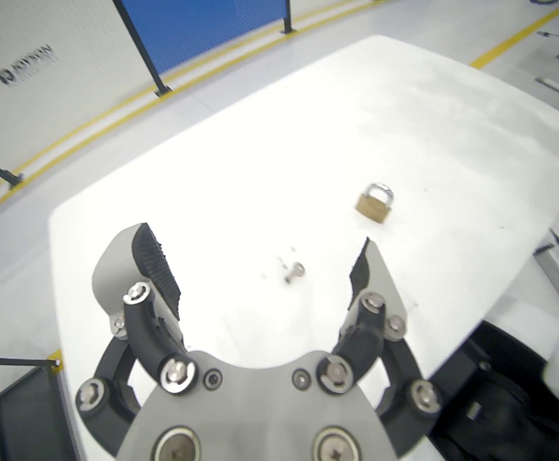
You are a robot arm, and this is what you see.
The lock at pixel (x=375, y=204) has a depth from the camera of 28 centimetres.
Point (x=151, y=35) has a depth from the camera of 147 centimetres.
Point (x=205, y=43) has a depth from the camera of 173 centimetres.
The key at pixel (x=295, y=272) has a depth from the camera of 28 centimetres.
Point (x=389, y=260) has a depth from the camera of 27 centimetres.
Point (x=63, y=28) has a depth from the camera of 114 centimetres.
